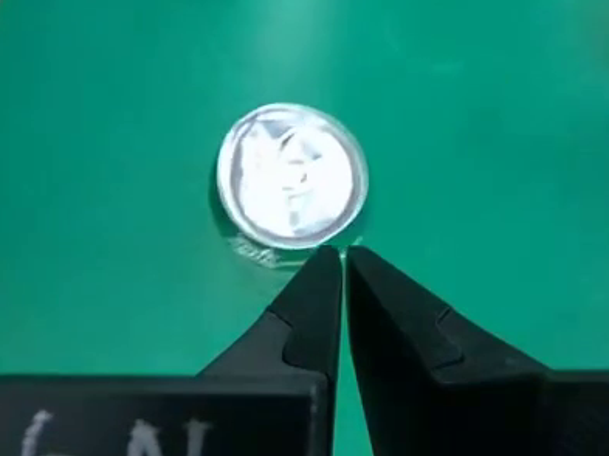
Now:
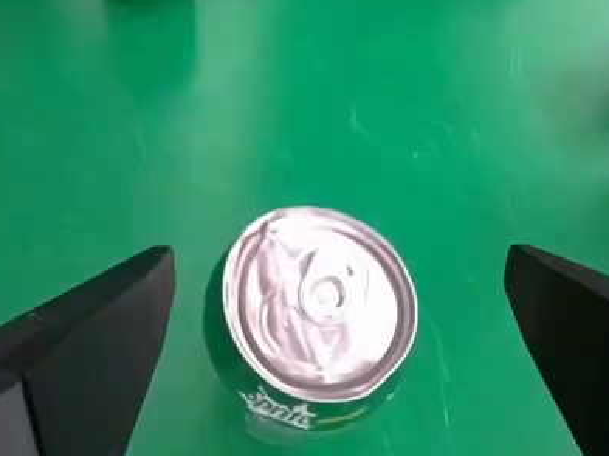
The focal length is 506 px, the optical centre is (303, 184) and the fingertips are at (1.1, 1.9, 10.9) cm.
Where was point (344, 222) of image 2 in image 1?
[319, 119]
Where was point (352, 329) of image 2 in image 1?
[311, 199]
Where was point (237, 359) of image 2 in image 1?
[223, 210]
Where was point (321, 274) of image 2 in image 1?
[291, 157]
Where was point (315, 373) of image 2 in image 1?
[279, 226]
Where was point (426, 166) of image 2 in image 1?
[448, 78]
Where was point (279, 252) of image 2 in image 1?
[263, 136]
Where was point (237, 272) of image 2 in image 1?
[232, 147]
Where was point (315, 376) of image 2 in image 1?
[278, 228]
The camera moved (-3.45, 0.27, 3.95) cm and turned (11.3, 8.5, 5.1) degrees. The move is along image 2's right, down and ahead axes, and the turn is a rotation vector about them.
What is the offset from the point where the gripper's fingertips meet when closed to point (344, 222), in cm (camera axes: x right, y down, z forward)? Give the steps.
Same point in image 1: (319, 119)
Lens distortion: small
Corrected for the turn = (319, 119) rotated by (-11.3, -8.5, -5.1) degrees = (242, 221)
Parallax in x = 242 − 344 = -102 px
Pixels from centre = 242 − 303 = -61 px
Depth = (focal length × move right − pixels from centre × move ahead) ÷ parallax = (506 × (-3.45) − (-61) × 3.95) ÷ (-102) = (-1745.7 − (-240.95)) ÷ (-102) = -1504.75 ÷ (-102) = 14.8 cm
Right of the camera = (x − centre x) × depth ÷ focal length = (344 − 303) × 14.8 ÷ 506 = 1.2 cm
Down from the camera = (y − centre y) × depth ÷ focal length = (222 − 184) × 14.8 ÷ 506 = 1.1 cm
Offset = (right, down, depth) − fingertips = (1.2, 1.1, 14.8) − (1.1, 1.9, 10.9) = (0.1, -0.8, 3.9) cm
Between the fingers? no
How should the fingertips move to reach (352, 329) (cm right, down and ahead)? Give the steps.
Same point in image 1: (311, 199)
Lens distortion: small
Corrected for the turn = (311, 199) rotated by (-11.3, -8.5, -5.1) degrees = (241, 304)
Parallax in x = 241 − 352 = -111 px
Pixels from centre = 241 − 303 = -62 px
Depth = (focal length × move right − pixels from centre × move ahead) ÷ parallax = (506 × (-3.45) − (-62) × 3.95) ÷ (-111) = (-1745.7 − (-244.9)) ÷ (-111) = -1500.8 ÷ (-111) = 13.5 cm
Right of the camera = (x − centre x) × depth ÷ focal length = (352 − 303) × 13.5 ÷ 506 = 1.3 cm
Down from the camera = (y − centre y) × depth ÷ focal length = (329 − 184) × 13.5 ÷ 506 = 3.9 cm
Offset = (right, down, depth) − fingertips = (1.3, 3.9, 13.5) − (1.1, 1.9, 10.9) = (0.2, 2.0, 2.6) cm
Between the fingers? no
